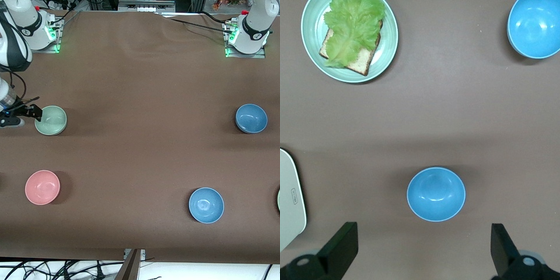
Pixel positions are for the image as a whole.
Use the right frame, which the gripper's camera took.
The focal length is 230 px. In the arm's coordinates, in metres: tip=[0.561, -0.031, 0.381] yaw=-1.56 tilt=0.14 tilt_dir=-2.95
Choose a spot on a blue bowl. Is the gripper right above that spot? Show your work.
Blue bowl: pixel (435, 194)
Where the gripper would land: (431, 131)
Gap right in the picture ~ 0.005 m
Gap up in the picture ~ -0.156 m
Picture right, in the arm's axes = (cos(yaw), sin(yaw)) = (cos(-1.56), sin(-1.56)) = (0.011, -1.000)
Picture up, in the arm's axes = (-sin(yaw), cos(yaw)) = (1.000, 0.011)
Move = gap right * picture right + gap up * picture up = 0.005 * (0.011, -1.000) + (-0.156) * (1.000, 0.011) = (-0.156, -0.007) m
New position = tip + move = (0.561, -0.031) + (-0.156, -0.007) = (0.405, -0.038) m
Distance to move = sqrt((-0.156)**2 + (-0.007)**2) = 0.156 m
Lined up (within 0.02 m)? 0.156 >= 0.02, so no
